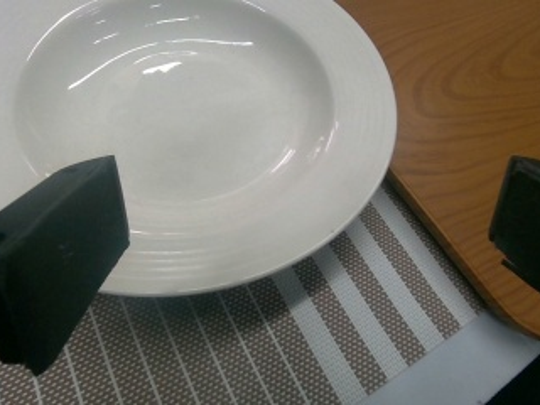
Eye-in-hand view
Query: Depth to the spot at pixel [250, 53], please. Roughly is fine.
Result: 22 cm
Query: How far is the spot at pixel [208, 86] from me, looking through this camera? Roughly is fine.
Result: 21 cm
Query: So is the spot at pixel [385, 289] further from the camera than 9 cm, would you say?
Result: Yes
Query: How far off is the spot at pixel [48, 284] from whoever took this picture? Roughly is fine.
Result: 6 cm
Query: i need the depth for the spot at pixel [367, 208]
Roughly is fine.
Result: 19 cm
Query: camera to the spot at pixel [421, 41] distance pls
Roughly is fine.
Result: 26 cm
